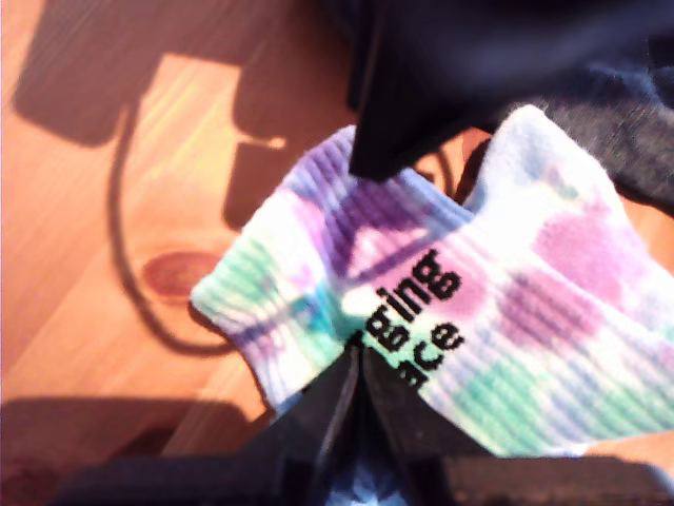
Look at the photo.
How much distance lies between point column 10, row 208 and point column 358, row 355, point to point? I need it in centimetres. Somewhere around 11.0 centimetres.
quick q: point column 358, row 355 under 30 centimetres from the cam? Reply YES or NO. YES
How much distance separates the camera from point column 46, row 393? I need it in centimetres. Estimated at 13.1 centimetres.
between point column 41, row 96 and point column 393, row 419 which is further from camera Probably point column 41, row 96.
If I'm looking through this camera, how far away is point column 10, row 208? I need it in centimetres. Estimated at 13.9 centimetres.
In this picture, how far from the camera is point column 8, row 405? I need it in centimetres. 13.0 centimetres.
Find the distance between point column 34, row 253 and the camera. I need it in centimetres. Maybe 13.8 centimetres.
